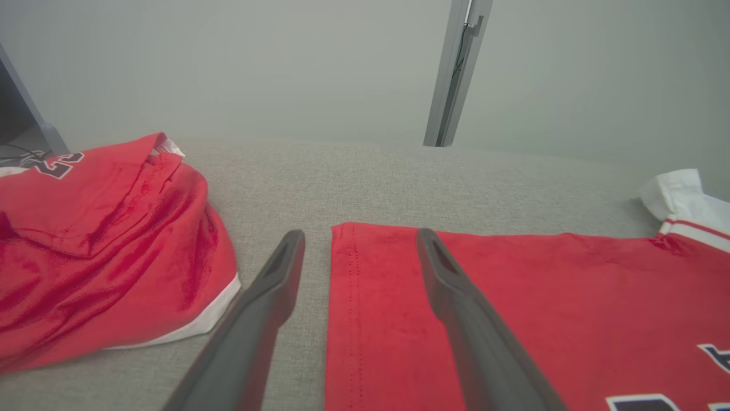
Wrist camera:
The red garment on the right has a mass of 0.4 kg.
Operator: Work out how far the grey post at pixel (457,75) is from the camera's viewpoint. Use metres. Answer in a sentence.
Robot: The depth at the grey post at pixel (457,75) is 0.588 m.
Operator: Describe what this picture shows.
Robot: Two dark gripper fingers reach over a grey surface where red fabric items with white trim, which look like sports jerseys, are lying.
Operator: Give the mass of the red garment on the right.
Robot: 0.4 kg
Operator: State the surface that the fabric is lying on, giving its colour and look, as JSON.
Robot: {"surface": "flat tabletop-like surface", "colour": "grey", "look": "finely speckled"}
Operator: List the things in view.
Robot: Red and white garments, gripper fingers, grey surface, metal post
